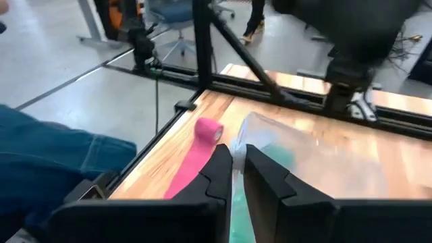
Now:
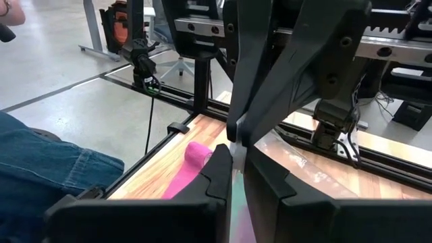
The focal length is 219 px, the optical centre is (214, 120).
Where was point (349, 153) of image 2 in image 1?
[365, 114]
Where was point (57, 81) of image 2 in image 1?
[61, 75]
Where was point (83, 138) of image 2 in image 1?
[94, 127]
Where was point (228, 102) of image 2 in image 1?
[233, 74]
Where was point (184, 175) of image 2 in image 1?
[196, 151]
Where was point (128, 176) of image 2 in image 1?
[141, 158]
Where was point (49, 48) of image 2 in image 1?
[48, 42]
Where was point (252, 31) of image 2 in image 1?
moved
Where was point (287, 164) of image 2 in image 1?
[300, 130]
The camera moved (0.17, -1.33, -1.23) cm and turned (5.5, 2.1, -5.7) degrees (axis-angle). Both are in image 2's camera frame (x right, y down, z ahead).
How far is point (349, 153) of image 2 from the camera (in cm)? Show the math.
Same point in image 1: (365, 114)
Lens distortion: small
Without the rotation = (365, 114) rotated by (-5.5, -2.1, 5.7) degrees = (353, 149)
Shift in x = 353 − 349 = 4 px, too small to triangulate
Estimated depth ≈ 54.7 cm
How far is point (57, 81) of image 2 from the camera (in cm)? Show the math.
Same point in image 1: (61, 75)
Lens distortion: small
Without the rotation = (61, 75) rotated by (-5.5, -2.1, 5.7) degrees = (56, 80)
Shift in x = 56 − 57 = -1 px, too small to triangulate
Estimated depth ≈ 229.6 cm
